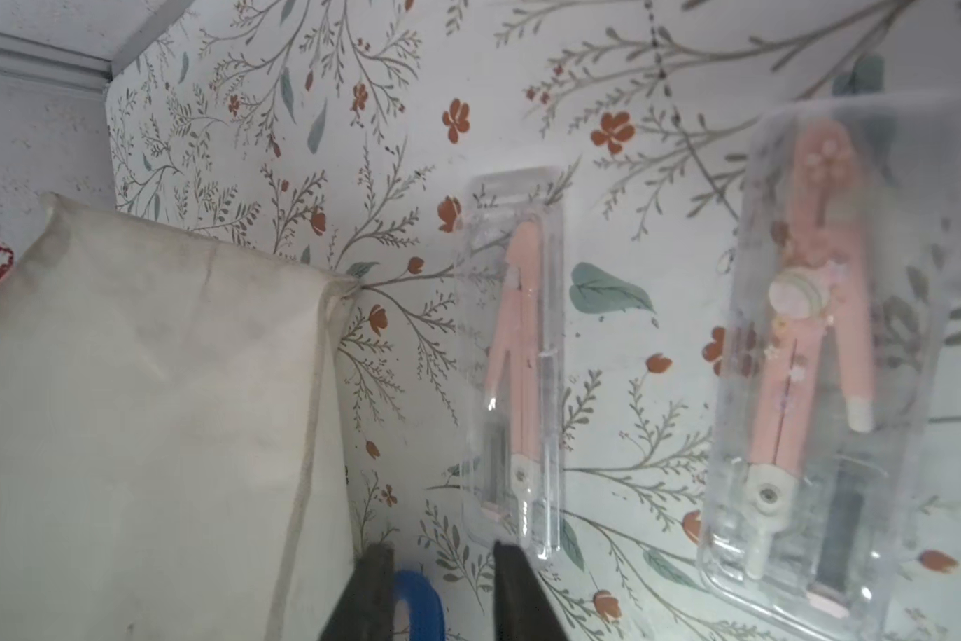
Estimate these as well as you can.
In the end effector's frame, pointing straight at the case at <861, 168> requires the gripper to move up.
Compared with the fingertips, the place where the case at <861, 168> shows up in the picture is higher.
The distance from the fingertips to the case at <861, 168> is 14.7 centimeters.
